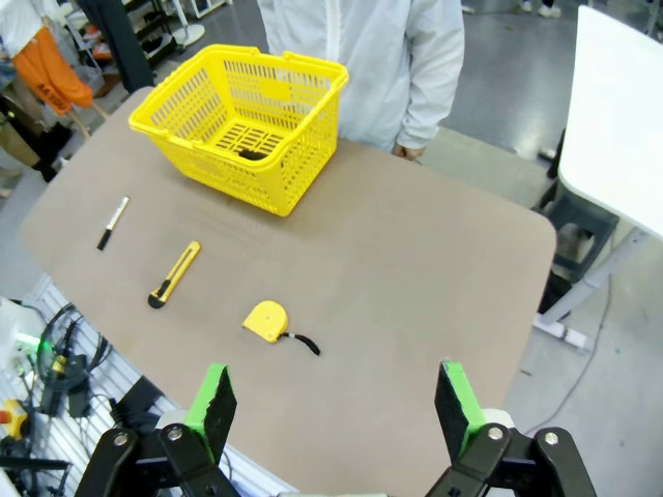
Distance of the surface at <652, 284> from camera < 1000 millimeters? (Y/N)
N
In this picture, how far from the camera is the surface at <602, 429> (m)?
1.154 meters
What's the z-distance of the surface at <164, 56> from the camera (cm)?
257.8 centimeters
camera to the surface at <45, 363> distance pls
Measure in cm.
72.2 centimeters
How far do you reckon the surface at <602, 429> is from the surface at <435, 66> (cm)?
149.9 centimeters
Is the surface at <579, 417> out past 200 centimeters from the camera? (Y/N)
N
